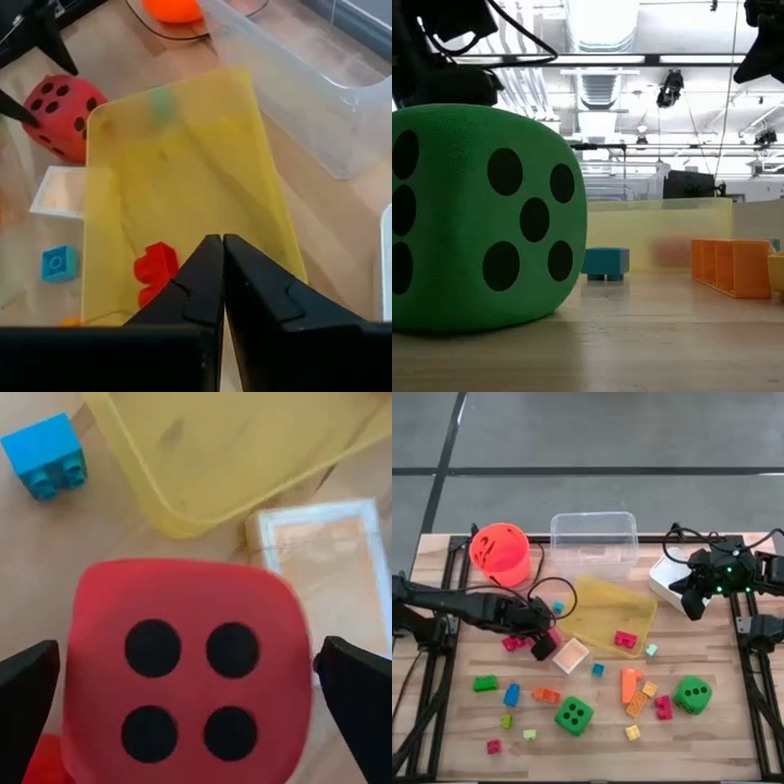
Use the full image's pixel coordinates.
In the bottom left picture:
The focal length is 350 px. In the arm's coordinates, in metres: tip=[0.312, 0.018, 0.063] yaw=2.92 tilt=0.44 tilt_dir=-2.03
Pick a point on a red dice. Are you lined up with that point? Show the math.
Red dice: pixel (189, 689)
Going straight down, the gripper lands at: (188, 653)
Offset right in the picture ≈ -0.003 m
Offset up in the picture ≈ -0.009 m
Picture right, in the arm's axes = (cos(yaw), sin(yaw)) = (cos(2.92), sin(2.92)) = (-0.976, 0.220)
Picture up, in the arm's axes = (-sin(yaw), cos(yaw)) = (-0.220, -0.976)
Move = offset right × picture right + offset up × picture up = -0.003 × (-0.976, 0.220) + (-0.009) × (-0.220, -0.976) = (0.005, 0.008) m
New position = tip + move = (0.312, 0.018) + (0.005, 0.008) = (0.317, 0.026) m
Length of the move = √(0.005² + 0.008²) = 0.009 m
Lined up (within 0.02 m)? 0.009 < 0.02, so yes
